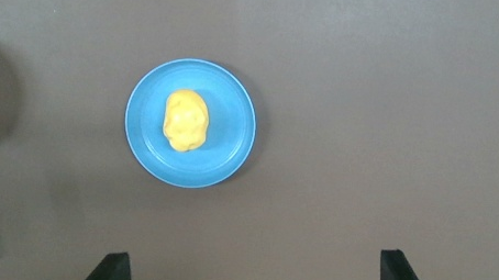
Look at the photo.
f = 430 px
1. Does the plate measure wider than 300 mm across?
No
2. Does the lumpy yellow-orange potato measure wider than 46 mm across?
Yes
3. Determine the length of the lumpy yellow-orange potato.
I'd say 93 mm.
